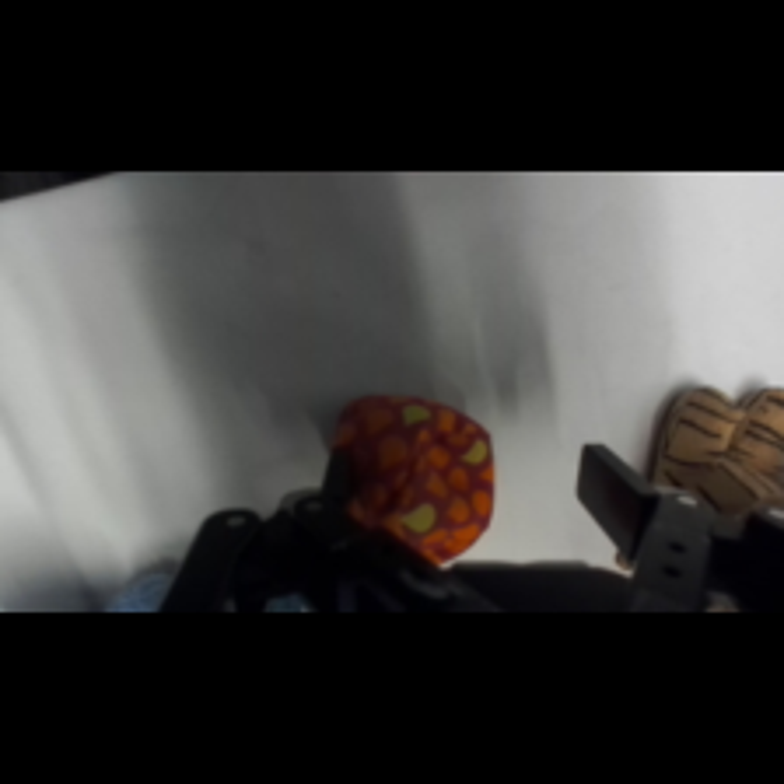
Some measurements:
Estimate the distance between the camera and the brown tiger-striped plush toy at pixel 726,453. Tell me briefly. Approximately 21.4 centimeters.
